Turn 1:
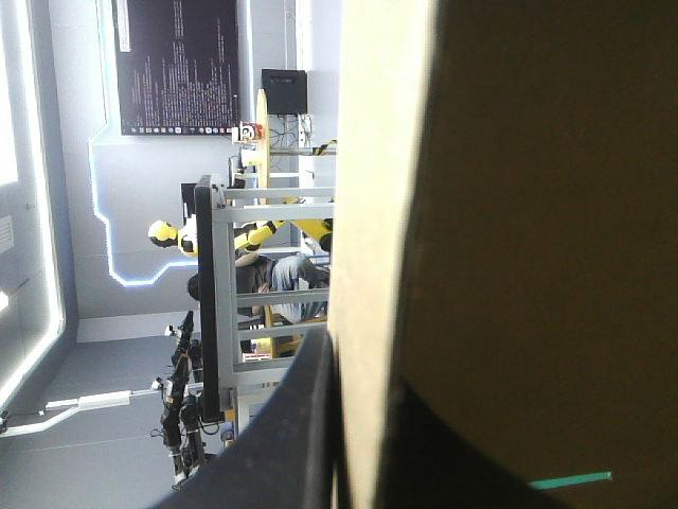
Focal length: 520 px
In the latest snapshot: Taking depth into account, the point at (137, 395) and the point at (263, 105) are 1.89 m apart.
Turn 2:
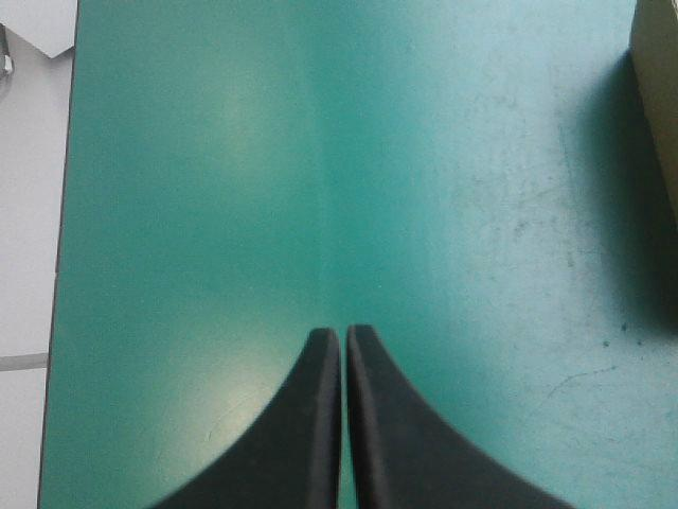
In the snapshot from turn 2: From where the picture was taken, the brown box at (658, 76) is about 0.28 m away.
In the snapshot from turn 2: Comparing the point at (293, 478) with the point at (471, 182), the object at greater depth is the point at (471, 182).
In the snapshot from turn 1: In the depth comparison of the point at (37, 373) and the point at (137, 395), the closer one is the point at (137, 395).
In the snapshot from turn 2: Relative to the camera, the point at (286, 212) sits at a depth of 0.36 m.
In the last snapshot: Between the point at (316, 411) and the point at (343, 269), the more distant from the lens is the point at (343, 269).
